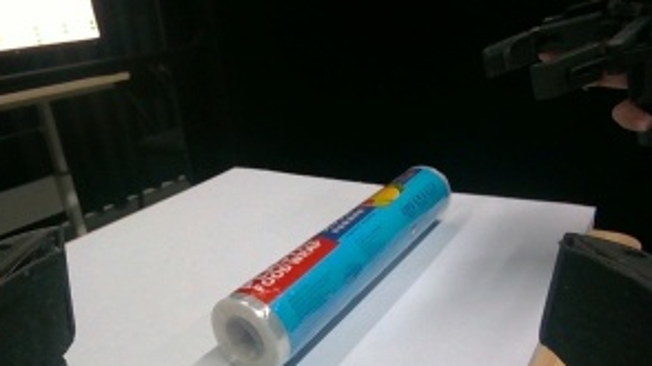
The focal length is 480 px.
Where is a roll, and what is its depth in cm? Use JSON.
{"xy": [280, 309], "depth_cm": 30.3}
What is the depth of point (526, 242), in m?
0.450
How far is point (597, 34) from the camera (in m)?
0.346
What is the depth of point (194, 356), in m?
0.354
